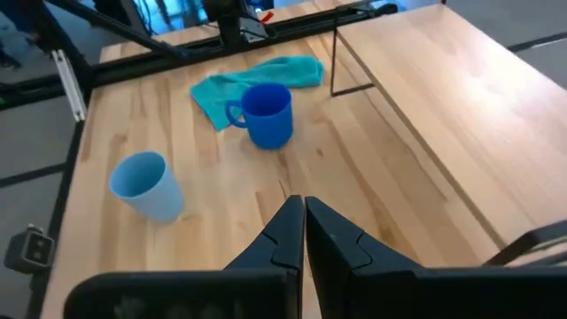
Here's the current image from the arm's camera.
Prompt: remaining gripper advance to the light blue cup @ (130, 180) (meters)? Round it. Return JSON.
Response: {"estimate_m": 0.28}

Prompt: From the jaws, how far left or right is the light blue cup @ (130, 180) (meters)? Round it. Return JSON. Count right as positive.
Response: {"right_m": -0.23}

